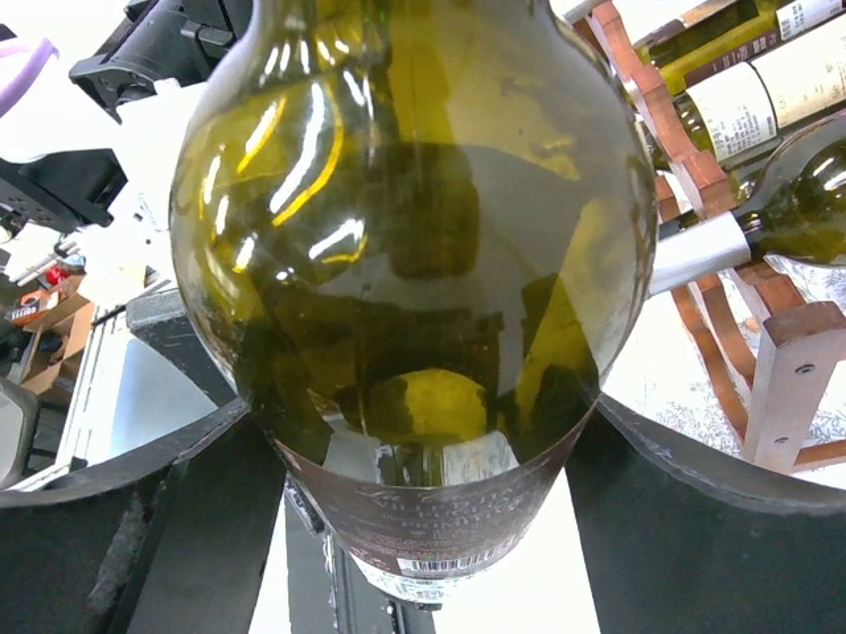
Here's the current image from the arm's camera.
Would the gripper have to move left or right to meet the reddish-brown wine rack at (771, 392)? Reply in plain English.
Going by the photo, right.
